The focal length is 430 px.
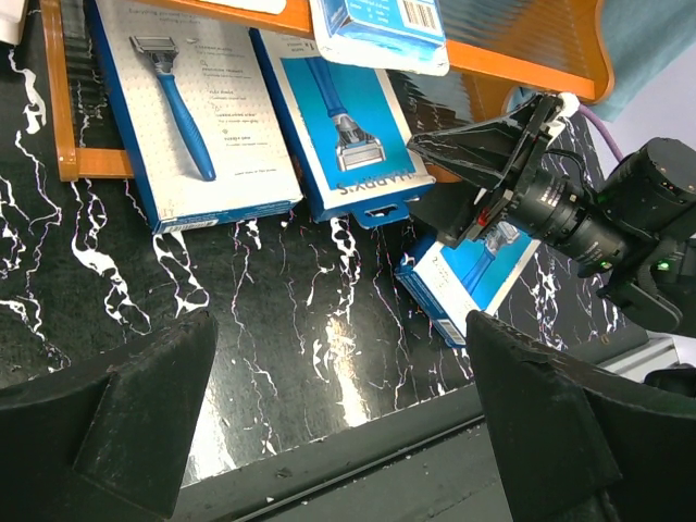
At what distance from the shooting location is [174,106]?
303 mm

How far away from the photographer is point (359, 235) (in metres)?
0.441

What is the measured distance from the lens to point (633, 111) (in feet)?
2.387

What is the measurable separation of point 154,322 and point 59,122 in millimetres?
153

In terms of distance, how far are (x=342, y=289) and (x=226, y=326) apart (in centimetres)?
11.8

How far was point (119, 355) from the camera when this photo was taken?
0.096 metres

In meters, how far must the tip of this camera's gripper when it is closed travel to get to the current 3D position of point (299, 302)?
0.244

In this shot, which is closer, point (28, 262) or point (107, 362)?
point (107, 362)

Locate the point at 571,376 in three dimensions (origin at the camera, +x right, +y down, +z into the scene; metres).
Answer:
(0.047, 0.023, 0.088)

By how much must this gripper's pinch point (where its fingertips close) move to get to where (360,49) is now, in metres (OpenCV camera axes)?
(0.009, -0.154, 0.114)

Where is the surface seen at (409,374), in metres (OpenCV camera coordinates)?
(0.061, 0.112, 0.433)

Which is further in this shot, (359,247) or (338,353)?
(359,247)

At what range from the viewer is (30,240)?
294 millimetres

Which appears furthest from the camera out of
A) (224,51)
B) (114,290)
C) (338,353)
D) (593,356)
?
(593,356)

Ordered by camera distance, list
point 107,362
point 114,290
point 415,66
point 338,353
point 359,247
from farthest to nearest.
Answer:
point 359,247, point 338,353, point 114,290, point 415,66, point 107,362

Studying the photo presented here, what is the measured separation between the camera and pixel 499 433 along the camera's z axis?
0.393 ft

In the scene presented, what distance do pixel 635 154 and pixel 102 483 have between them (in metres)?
0.371

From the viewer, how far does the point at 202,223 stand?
0.323m

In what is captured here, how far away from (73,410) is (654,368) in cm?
83.2

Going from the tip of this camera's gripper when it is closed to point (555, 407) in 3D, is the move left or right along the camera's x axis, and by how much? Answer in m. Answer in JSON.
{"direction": "right", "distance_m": 0.046}

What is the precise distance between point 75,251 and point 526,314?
1.644ft

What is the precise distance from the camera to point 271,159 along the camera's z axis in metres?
0.337

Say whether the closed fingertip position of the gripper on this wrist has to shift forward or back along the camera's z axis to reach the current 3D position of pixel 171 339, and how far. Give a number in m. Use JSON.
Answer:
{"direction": "back", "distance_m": 0.041}

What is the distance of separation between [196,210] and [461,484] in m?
0.369

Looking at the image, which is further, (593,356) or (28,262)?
(593,356)

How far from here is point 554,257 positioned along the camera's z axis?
61.2 cm

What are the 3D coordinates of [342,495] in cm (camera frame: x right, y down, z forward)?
(-0.6, 20.0, 36.5)
